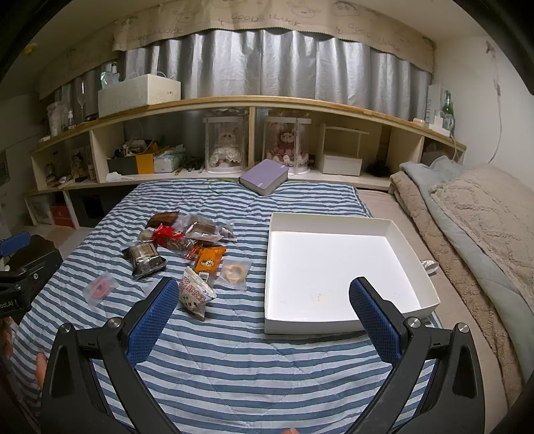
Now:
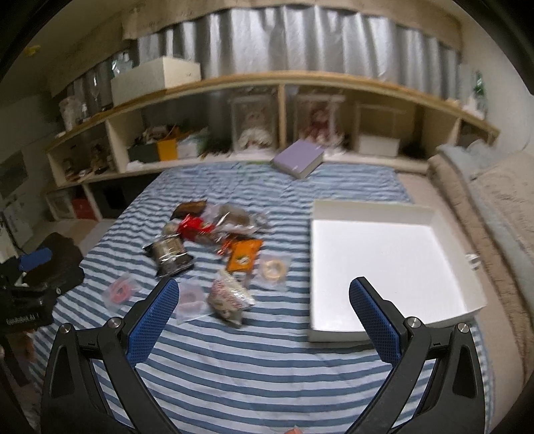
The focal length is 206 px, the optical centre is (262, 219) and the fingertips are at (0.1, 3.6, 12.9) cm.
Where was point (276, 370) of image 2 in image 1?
[236, 357]
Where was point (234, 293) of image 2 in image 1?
[199, 288]
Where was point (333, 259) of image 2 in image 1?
[288, 264]
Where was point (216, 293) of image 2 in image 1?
[183, 288]
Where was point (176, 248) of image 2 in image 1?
[150, 251]
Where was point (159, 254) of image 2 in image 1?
[135, 256]
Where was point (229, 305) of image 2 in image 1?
[194, 298]
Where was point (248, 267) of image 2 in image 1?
[213, 269]
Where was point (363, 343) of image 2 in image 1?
[318, 336]
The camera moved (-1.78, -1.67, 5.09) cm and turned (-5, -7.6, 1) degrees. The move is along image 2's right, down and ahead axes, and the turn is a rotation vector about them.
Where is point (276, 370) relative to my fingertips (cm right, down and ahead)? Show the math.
Same point in image 1: (236, 357)
Lens distortion: too large to triangulate
Depth: about 19.5 cm
Right of the camera: about 1.7 cm
Down from the camera: about 17.9 cm
Offset = (right, down, depth) - fingertips = (1.7, 17.9, 19.5) - (0.1, 3.6, 12.9) = (1.6, 14.3, 6.6) cm
Between the fingers? no
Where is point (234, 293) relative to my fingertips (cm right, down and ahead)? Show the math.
Same point in image 1: (199, 288)
Lens distortion: small
With the camera's turn undone = (199, 288) rotated by (5, 7.6, -1) degrees = (230, 268)
Parallax in y = 268 - 293 = -25 px
Pixels from centre = 268 - 219 = 49 px
Depth = (focal length * move down - pixels from centre * move ahead) / parallax = (206 * (-1.67) - 49 * 5.09) / (-25) = (-344.02 - 249.41) / (-25) = -593.43 / (-25) = 23.7 cm
Right of the camera: about -3.5 cm
Down from the camera: about 9.0 cm
Offset = (right, down, depth) - fingertips = (-3.5, 9.0, 23.7) - (0.1, 3.6, 12.9) = (-3.6, 5.4, 10.8) cm
Between the fingers? no
